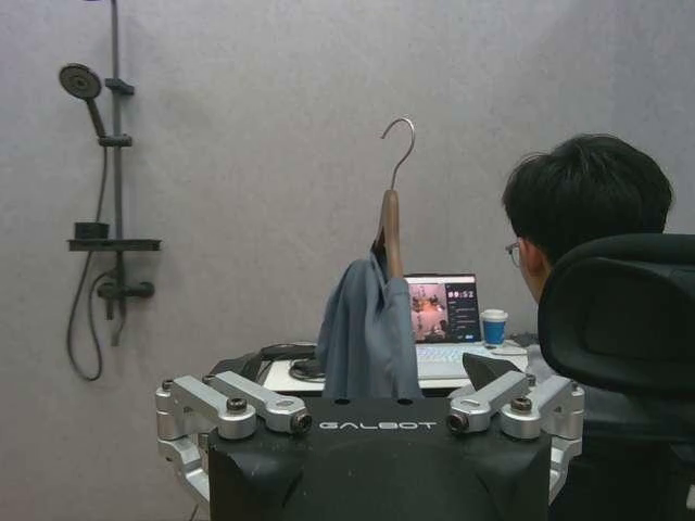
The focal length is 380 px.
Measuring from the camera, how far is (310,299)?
1343mm

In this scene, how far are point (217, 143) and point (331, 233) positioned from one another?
0.506 metres

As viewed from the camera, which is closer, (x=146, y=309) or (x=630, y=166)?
(x=630, y=166)

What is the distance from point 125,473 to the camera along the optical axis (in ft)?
4.312

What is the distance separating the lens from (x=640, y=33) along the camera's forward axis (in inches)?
52.48

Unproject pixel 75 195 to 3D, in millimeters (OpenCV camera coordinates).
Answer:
(-934, -170, 1277)

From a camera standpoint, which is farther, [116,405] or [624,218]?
[116,405]

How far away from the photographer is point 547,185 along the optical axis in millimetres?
453

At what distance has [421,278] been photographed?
3.955 feet

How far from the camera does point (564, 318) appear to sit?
1.177 ft

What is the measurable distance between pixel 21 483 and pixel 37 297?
2.103ft

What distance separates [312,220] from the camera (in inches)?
52.63

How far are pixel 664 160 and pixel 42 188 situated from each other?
2.075m

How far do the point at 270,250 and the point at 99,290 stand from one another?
58.3cm

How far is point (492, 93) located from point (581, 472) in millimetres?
1317

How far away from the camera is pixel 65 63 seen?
4.139 feet

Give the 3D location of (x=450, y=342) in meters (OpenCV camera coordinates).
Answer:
(0.317, 0.299, 1.160)

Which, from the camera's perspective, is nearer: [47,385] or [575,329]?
[575,329]

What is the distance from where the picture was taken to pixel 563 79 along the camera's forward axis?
1406mm

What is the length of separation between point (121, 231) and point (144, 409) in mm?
632

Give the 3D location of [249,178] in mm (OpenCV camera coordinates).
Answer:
(-343, -235, 1318)
